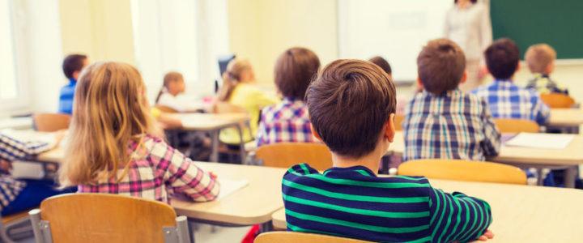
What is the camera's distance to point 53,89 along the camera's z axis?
4.74m

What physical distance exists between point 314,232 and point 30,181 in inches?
101

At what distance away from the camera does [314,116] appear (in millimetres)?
1221

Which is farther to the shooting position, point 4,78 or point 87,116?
point 4,78

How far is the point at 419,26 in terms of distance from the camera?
6438mm

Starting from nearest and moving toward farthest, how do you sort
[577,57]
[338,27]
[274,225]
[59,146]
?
[274,225] → [59,146] → [577,57] → [338,27]

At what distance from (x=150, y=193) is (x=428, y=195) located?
100cm

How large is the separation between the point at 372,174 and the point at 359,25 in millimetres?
5814

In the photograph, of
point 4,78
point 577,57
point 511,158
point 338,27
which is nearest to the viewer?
point 511,158

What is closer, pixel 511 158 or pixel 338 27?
pixel 511 158

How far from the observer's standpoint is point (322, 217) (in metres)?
1.20

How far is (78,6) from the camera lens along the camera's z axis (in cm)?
473

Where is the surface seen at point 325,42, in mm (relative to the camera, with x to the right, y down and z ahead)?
(432, -992, 6984)

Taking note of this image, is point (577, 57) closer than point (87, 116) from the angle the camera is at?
No

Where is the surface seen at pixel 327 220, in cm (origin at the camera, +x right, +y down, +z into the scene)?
(8, 21, 119)

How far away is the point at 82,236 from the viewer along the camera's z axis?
61.9 inches

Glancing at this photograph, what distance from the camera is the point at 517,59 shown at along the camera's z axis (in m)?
3.37

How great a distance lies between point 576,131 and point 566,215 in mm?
2498

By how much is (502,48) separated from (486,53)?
11 cm

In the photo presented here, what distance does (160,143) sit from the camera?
185 cm

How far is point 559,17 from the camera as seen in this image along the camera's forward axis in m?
5.61

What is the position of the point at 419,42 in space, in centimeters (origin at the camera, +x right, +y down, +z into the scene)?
(150, -92, 648)

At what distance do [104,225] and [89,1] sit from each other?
377 centimetres
